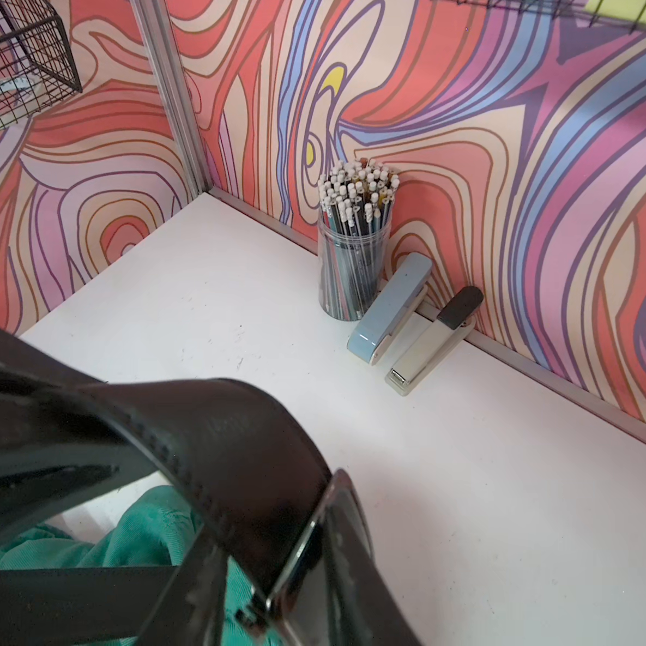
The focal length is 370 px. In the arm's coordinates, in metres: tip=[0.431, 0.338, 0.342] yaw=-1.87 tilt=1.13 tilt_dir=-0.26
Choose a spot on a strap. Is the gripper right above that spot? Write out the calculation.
Strap: at (226, 434)
Spot straight below the gripper: (306, 599)
Offset right in the image ≈ -0.013 m
Offset up in the image ≈ 0.017 m
Image right, in the arm's axes = (cos(yaw), sin(yaw)) = (cos(-1.87), sin(-1.87)) = (-0.295, -0.956)
Image up, in the arm's axes = (-sin(yaw), cos(yaw)) = (0.956, -0.295)
Move = offset right × image right + offset up × image up = -0.013 × (-0.295, -0.956) + 0.017 × (0.956, -0.295) = (0.020, 0.007) m
Goal = tip + move = (0.431, 0.338) + (0.020, 0.007) = (0.451, 0.345) m
Distance to move = √(0.020² + 0.007²) = 0.021 m
Lined up (within 0.02 m)? 0.021 ≥ 0.02, so no
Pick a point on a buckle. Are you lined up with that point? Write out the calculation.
Buckle: at (317, 557)
Spot straight below the gripper: (306, 599)
Offset right in the image ≈ 0.009 m
Offset up in the image ≈ -0.009 m (measured in the arm's xy plane; from this camera angle, the point appears above the landing spot)
Image right, in the arm's axes = (cos(yaw), sin(yaw)) = (cos(-1.87), sin(-1.87)) = (-0.295, -0.956)
Image up, in the arm's axes = (-sin(yaw), cos(yaw)) = (0.956, -0.295)
Move = offset right × image right + offset up × image up = 0.009 × (-0.295, -0.956) + (-0.009) × (0.956, -0.295) = (-0.011, -0.006) m
Goal = tip + move = (0.431, 0.338) + (-0.011, -0.006) = (0.420, 0.332) m
Distance to move = √((-0.011)² + (-0.006)²) = 0.013 m
Lined up (within 0.02 m)? 0.013 < 0.02, so yes
